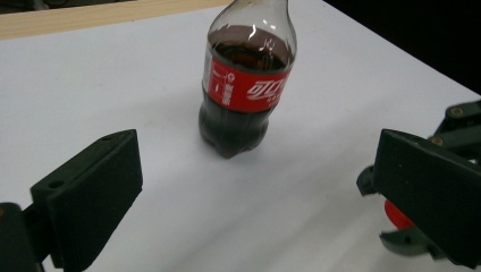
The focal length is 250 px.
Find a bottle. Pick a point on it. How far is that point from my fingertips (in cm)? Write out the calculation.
Where the fingertips would meet: pixel (262, 140), depth ≈ 11.2 cm
Bottle: pixel (251, 35), depth ≈ 15.0 cm
Forward = object depth - fingertip depth = 15.0 - 11.2 = 3.8 cm
Right of the fingertips ≈ -0.3 cm
Down from the fingertips ≈ -6.3 cm
Distance = √(forward² + right² + down²) = √(3.8² + (-0.3)² + (-6.3)²) = 7.4 cm
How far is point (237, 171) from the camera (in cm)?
22.3
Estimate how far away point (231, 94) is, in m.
0.166
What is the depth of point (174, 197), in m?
0.197
